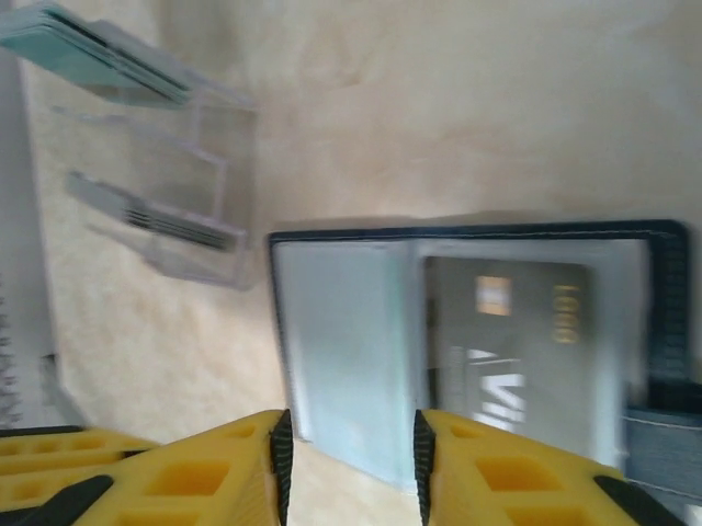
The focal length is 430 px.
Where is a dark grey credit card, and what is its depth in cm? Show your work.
Location: (510, 323)
Edge pixels: (430, 356), (595, 356)
Span in pixels = 595 - 430 = 165 px
Actual span ≈ 4.9 cm
Distance from the camera = focal length * actual span / span in pixels = 430 * 4.9 / 165 = 12.8 cm
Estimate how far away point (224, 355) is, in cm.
25.9
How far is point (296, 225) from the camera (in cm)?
19.6
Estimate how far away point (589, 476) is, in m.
0.063
